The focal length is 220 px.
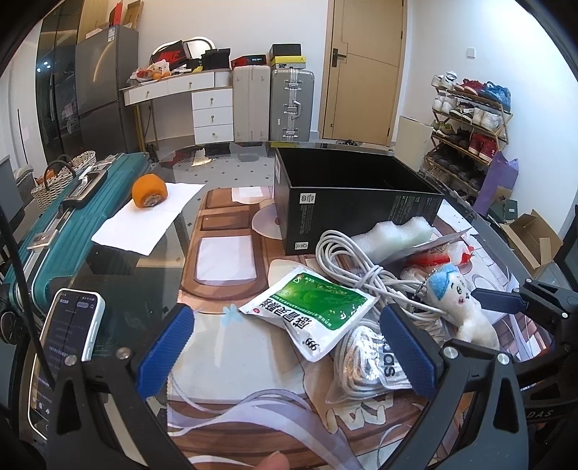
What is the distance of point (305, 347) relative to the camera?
4.80 inches

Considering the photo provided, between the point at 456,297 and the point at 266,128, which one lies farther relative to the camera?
the point at 266,128

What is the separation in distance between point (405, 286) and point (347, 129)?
98.09 inches

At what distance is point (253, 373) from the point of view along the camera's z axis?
0.424 ft

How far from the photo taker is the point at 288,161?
0.885 feet

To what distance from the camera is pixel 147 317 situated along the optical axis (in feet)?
0.502

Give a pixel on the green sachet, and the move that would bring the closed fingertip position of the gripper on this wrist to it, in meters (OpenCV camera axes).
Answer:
(310, 307), offset (0.016, 0.012, 0.018)

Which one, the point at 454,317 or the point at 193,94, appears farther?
the point at 193,94

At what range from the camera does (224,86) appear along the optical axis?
141.6 centimetres

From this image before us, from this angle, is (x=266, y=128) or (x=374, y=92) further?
(x=374, y=92)

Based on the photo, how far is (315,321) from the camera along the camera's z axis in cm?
13.6

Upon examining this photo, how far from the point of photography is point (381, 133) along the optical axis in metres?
2.262

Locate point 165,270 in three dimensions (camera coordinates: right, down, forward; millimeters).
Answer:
(-121, 30, 195)

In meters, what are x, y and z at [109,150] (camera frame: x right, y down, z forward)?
(-1.669, -0.836, 1.444)

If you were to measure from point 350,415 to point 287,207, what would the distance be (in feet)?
0.551

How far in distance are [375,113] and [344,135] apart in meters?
0.474

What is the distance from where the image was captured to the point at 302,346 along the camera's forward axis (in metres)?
0.123

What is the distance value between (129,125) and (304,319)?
7.334 ft
